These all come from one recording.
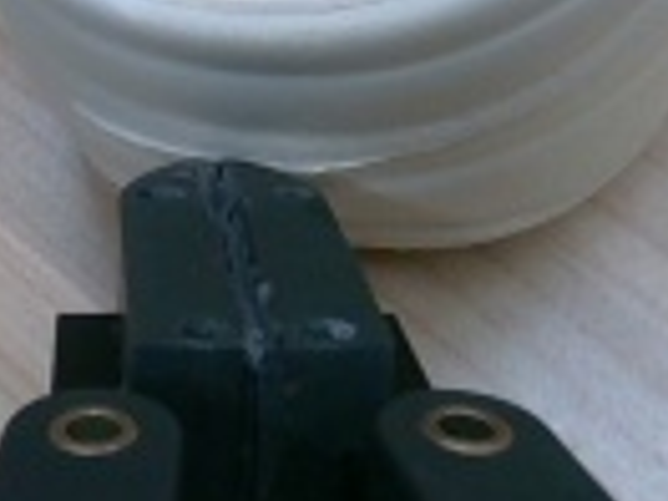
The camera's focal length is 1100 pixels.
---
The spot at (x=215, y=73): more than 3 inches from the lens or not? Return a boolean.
true
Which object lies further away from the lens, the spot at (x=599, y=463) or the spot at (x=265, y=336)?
the spot at (x=599, y=463)
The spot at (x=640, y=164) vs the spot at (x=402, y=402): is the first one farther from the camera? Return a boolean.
true
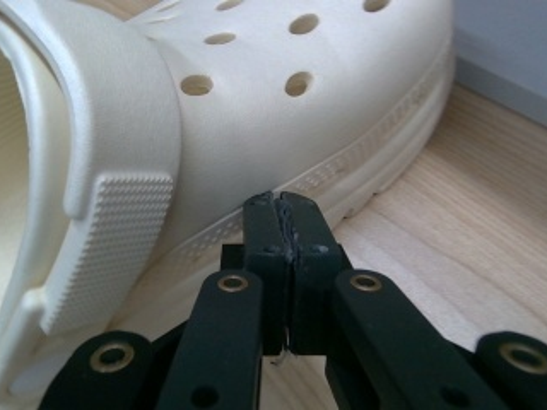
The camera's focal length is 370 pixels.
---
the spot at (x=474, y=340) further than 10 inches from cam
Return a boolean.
false
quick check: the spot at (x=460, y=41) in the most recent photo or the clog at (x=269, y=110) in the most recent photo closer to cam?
the clog at (x=269, y=110) in the most recent photo
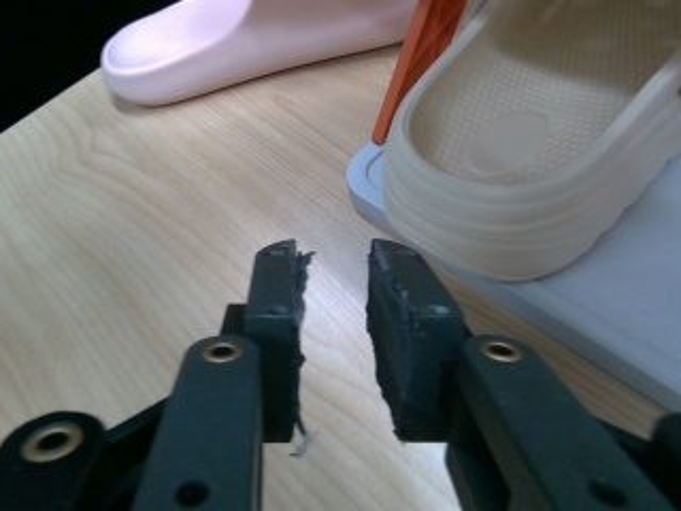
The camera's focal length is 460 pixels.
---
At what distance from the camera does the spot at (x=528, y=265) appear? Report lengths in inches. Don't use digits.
seven inches
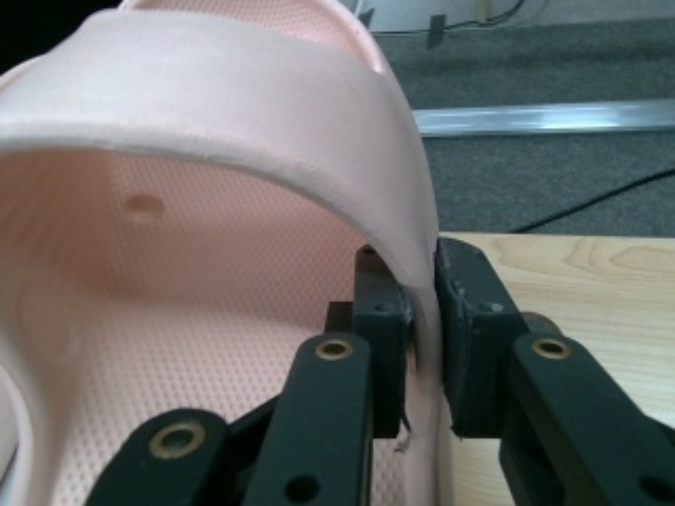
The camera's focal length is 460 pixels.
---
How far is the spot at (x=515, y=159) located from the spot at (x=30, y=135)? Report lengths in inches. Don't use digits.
forty-five inches
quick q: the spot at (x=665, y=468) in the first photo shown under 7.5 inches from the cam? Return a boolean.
true
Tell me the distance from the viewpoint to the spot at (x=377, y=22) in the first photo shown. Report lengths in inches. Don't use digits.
four inches
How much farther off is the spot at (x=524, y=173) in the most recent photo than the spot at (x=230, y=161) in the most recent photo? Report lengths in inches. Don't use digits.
thirty-nine inches
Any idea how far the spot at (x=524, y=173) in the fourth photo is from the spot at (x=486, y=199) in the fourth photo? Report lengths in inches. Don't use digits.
four inches
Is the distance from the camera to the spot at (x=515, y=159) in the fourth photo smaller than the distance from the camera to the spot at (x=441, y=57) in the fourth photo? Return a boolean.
true
